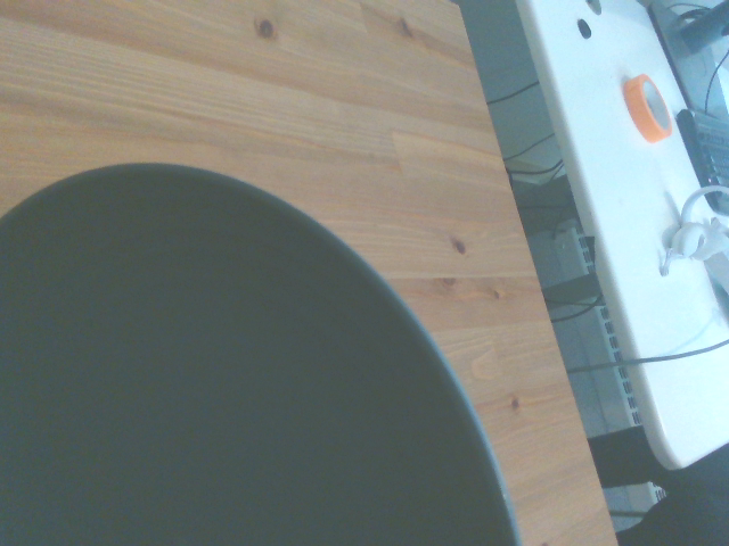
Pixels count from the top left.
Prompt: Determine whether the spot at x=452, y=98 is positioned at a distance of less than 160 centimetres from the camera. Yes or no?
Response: Yes

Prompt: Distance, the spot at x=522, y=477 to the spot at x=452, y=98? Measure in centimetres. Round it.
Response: Approx. 36 centimetres

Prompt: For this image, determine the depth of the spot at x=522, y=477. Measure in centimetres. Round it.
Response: Approx. 56 centimetres

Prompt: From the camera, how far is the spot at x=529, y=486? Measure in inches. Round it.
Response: Approx. 22 inches

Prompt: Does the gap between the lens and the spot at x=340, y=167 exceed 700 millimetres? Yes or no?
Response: No

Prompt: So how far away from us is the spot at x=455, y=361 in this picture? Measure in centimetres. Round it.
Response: Approx. 55 centimetres

